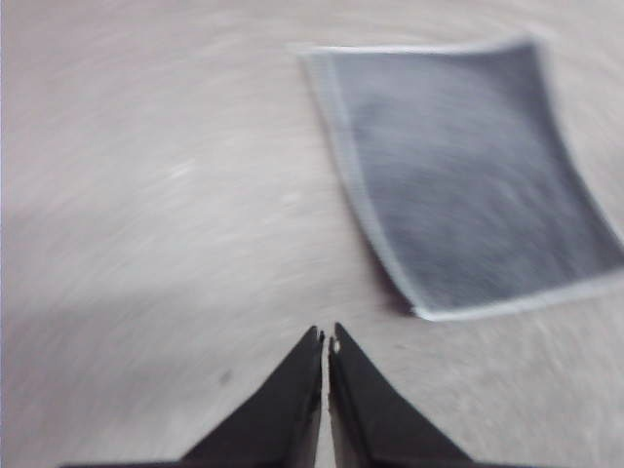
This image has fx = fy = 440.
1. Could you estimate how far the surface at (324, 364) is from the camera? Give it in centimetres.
21.0 cm
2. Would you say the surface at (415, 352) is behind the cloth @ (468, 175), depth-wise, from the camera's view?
no
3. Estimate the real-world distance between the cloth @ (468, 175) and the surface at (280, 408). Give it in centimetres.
32.8 cm
